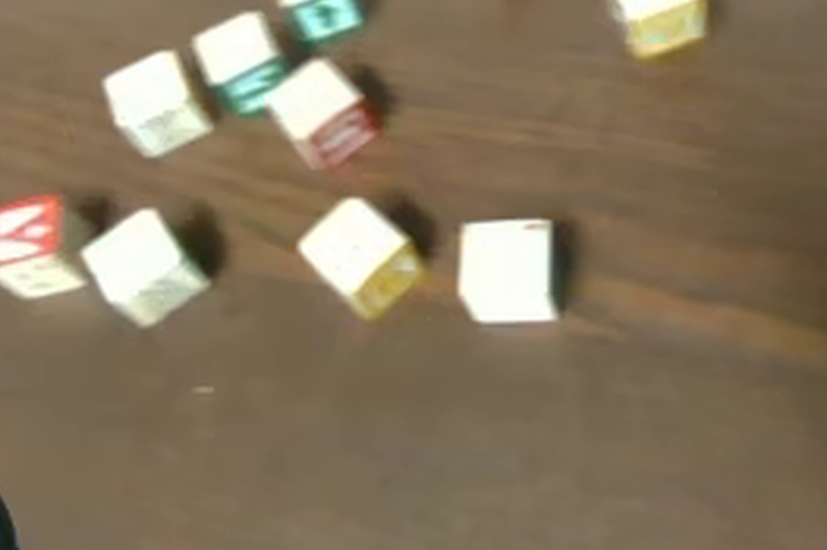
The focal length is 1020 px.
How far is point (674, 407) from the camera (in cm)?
37.0
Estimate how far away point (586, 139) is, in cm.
43.1
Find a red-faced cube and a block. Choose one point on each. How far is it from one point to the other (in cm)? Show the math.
Red-faced cube: at (36, 234), depth ≈ 42.0 cm
Block: at (366, 259), depth ≈ 38.7 cm
Offset across the image ≈ 14.1 cm
Depth offset = 42.0 - 38.7 = 3.3 cm
Distance = √(offset across the image² + depth offset²) = √(14.1² + 3.3²) = 14.5 cm
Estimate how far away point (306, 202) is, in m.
0.44
